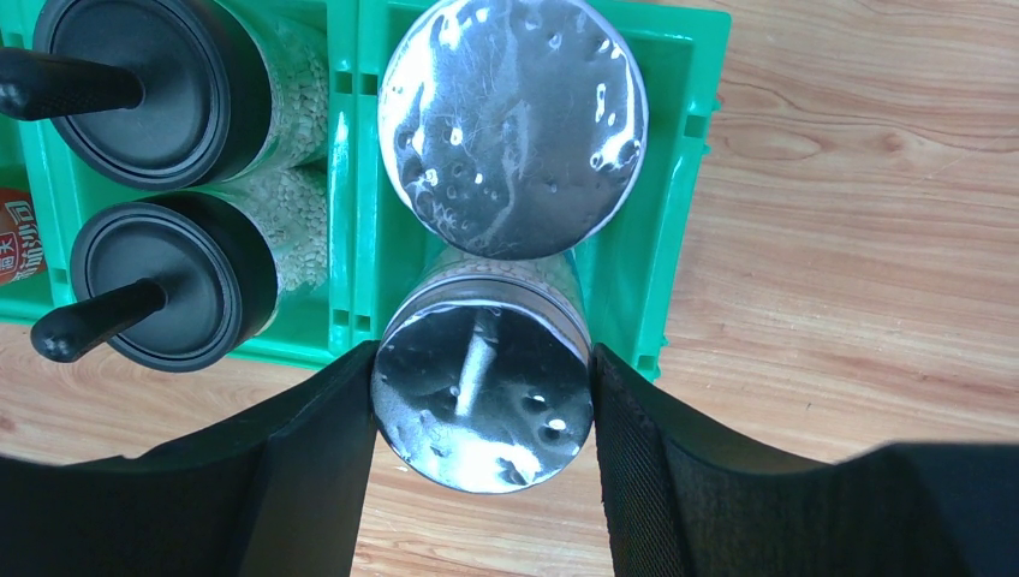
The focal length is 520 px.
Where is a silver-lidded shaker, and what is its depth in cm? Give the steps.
Pixel: (478, 378)
Edge pixels: (375, 364), (588, 378)
Size in pixels = sqrt((588 - 375)**2 + (378 - 364)**2) = 213 px
Real size ~ 5.1 cm
Depth = focal length * real size / size in pixels = 520 * 5.1 / 213 = 12.5 cm
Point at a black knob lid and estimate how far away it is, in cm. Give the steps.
Pixel: (83, 323)
Edge pixels: (38, 351), (153, 281)
Size in pixels = sqrt((153 - 38)**2 + (351 - 281)**2) = 135 px
Real size ~ 3.7 cm
Depth = focal length * real size / size in pixels = 520 * 3.7 / 135 = 14.3 cm
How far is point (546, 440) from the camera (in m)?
0.127
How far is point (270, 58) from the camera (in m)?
0.170
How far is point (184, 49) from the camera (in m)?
0.145
